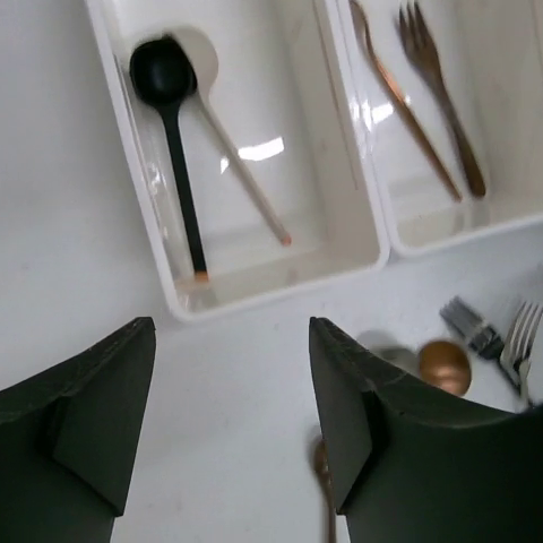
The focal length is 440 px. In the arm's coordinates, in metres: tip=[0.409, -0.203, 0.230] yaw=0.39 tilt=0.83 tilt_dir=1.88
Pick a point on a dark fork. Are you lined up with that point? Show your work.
Dark fork: pixel (420, 48)
Spot straight below the gripper: (218, 283)
Offset right in the picture ~ 0.163 m
Offset up in the picture ~ 0.186 m
Picture right, in the arm's axes = (cos(yaw), sin(yaw)) = (cos(0.39), sin(0.39)) = (0.925, 0.380)
Picture up, in the arm's axes = (-sin(yaw), cos(yaw)) = (-0.380, 0.925)
Move = offset right * picture right + offset up * picture up = 0.163 * (0.925, 0.380) + 0.186 * (-0.380, 0.925) = (0.080, 0.234) m
Goal = tip + move = (0.409, -0.203) + (0.080, 0.234) = (0.489, 0.031) m
Length of the move = sqrt(0.080**2 + 0.234**2) = 0.247 m
Lined up (within 0.02 m)? 0.247 >= 0.02, so no
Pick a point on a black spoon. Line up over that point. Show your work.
Black spoon: pixel (161, 68)
Spot straight below the gripper: (218, 283)
Offset right in the picture ~ -0.039 m
Offset up in the picture ~ 0.153 m
Picture right, in the arm's axes = (cos(yaw), sin(yaw)) = (cos(0.39), sin(0.39)) = (0.925, 0.380)
Picture up, in the arm's axes = (-sin(yaw), cos(yaw)) = (-0.380, 0.925)
Move = offset right * picture right + offset up * picture up = -0.039 * (0.925, 0.380) + 0.153 * (-0.380, 0.925) = (-0.094, 0.127) m
Goal = tip + move = (0.409, -0.203) + (-0.094, 0.127) = (0.315, -0.076) m
Length of the move = sqrt((-0.094)**2 + 0.127**2) = 0.158 m
Lined up before the move (within 0.02 m)? 0.158 >= 0.02, so no
